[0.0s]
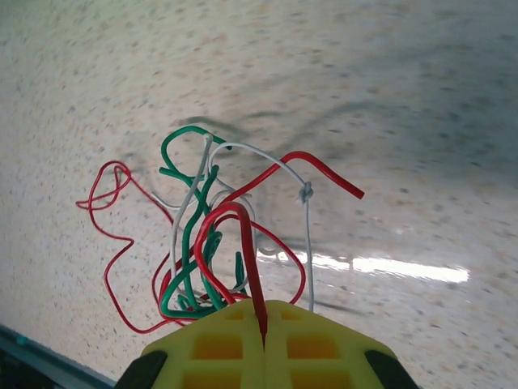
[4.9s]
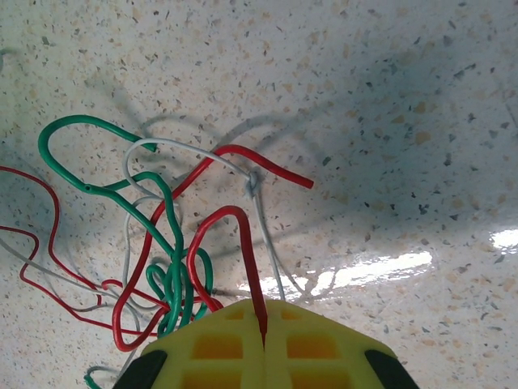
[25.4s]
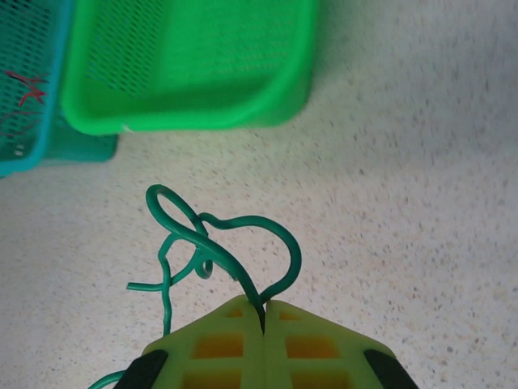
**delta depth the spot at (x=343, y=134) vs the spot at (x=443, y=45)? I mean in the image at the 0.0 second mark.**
about 2.6 centimetres

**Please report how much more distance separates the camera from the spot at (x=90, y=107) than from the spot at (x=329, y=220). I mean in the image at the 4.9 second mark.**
about 2.4 centimetres

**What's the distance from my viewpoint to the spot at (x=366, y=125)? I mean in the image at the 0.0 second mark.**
about 13.0 centimetres

